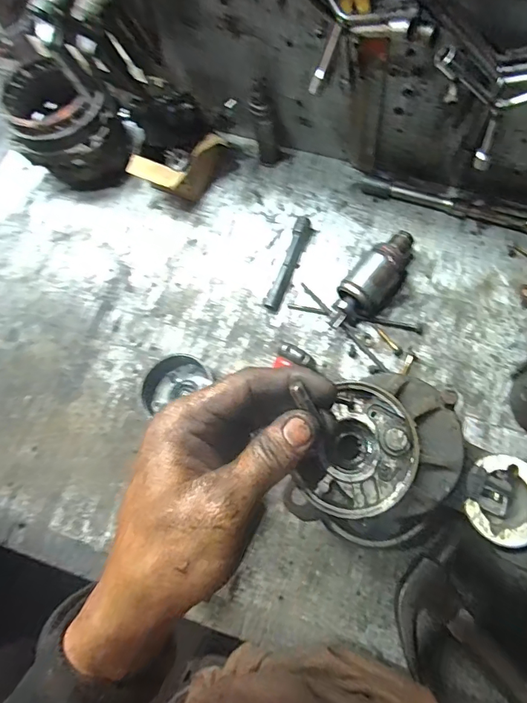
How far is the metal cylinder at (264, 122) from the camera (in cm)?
58.0
